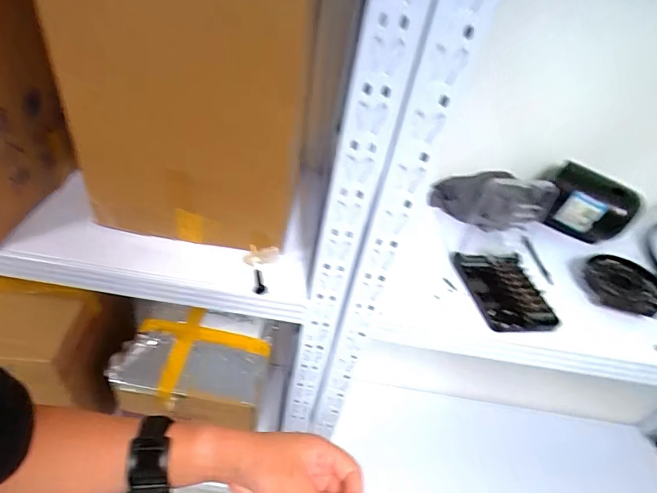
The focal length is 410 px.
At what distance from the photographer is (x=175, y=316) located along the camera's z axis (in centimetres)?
109.8

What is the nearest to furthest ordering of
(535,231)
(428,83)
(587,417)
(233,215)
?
1. (428,83)
2. (233,215)
3. (535,231)
4. (587,417)

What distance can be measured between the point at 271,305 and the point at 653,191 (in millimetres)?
1126

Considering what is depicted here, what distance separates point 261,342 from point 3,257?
25.13 inches

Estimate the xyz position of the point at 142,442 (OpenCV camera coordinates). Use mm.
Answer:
(-167, 175, 347)

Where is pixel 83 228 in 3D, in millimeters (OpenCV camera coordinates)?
(-402, -30, 626)

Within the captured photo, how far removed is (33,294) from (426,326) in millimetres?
875

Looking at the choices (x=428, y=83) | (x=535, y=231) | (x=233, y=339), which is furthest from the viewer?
(x=233, y=339)

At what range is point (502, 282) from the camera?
70.2 cm

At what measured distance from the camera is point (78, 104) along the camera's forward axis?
19.56 inches

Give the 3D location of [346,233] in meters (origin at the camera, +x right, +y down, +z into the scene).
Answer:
(0.021, -0.017, 0.525)

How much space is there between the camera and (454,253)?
2.384 feet

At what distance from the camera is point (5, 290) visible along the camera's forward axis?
869mm

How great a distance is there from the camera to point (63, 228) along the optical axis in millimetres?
611

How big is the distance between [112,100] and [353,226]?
331mm

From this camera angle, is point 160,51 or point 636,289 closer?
point 160,51

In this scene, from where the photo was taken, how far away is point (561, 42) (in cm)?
58.2

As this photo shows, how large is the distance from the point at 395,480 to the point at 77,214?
113.1 cm

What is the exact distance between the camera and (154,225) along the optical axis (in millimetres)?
655

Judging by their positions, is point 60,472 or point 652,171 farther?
point 652,171

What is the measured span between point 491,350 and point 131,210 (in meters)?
0.61

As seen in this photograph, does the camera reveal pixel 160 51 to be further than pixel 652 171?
No

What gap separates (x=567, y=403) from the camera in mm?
1433
